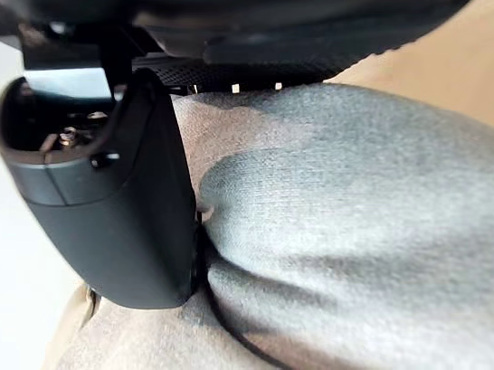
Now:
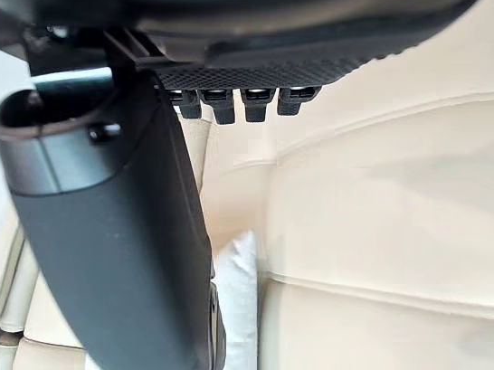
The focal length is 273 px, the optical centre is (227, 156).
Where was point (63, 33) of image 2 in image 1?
on the gripper
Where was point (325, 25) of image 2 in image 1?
on the gripper
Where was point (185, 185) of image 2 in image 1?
on the gripper
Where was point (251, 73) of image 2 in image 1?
on the gripper
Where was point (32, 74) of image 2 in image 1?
on the gripper
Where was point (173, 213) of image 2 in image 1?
on the gripper
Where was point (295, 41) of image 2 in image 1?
on the gripper
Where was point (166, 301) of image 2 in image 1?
on the gripper
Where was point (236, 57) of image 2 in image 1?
on the gripper
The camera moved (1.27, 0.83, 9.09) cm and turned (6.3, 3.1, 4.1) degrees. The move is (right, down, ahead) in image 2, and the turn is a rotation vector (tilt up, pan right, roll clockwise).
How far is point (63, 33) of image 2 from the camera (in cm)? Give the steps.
In image 1: it moves with the camera, so can't triangulate
Estimated depth ≈ 5.0 cm
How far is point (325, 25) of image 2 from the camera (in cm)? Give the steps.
In image 1: it moves with the camera, so can't triangulate
Estimated depth ≈ 4.8 cm
